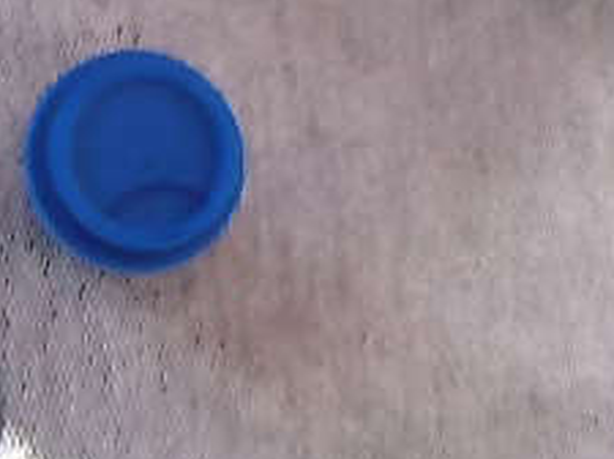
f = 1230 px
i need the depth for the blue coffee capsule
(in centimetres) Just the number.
20.2

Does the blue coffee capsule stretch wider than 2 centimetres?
yes

